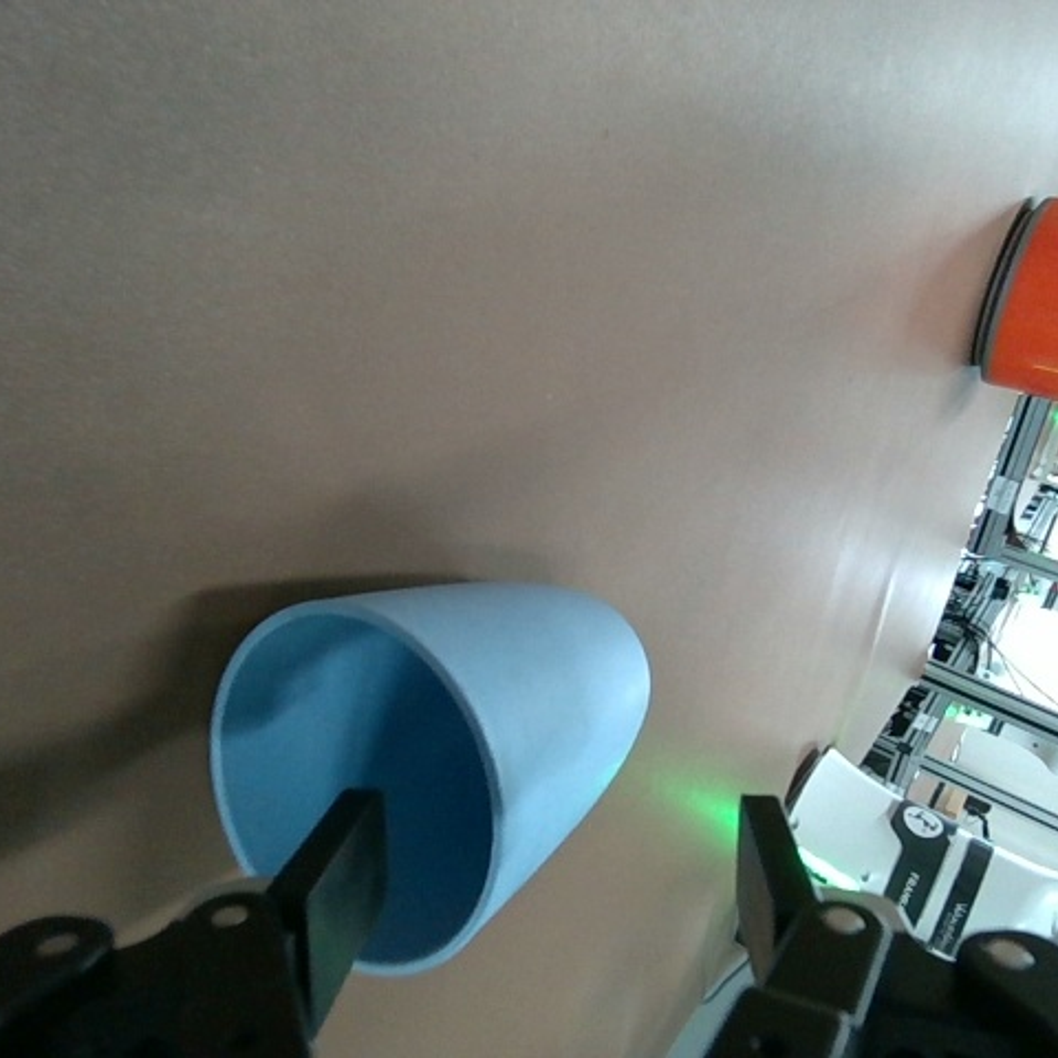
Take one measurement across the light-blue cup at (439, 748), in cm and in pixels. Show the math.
Actual span: about 7.4 cm
Edge pixels: (285, 608), (551, 850)
Span in pixels = sqrt((551 - 285)^2 + (850 - 608)^2) = 360 px
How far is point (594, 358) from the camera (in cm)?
27.4
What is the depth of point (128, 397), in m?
0.15
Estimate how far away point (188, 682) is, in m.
0.18
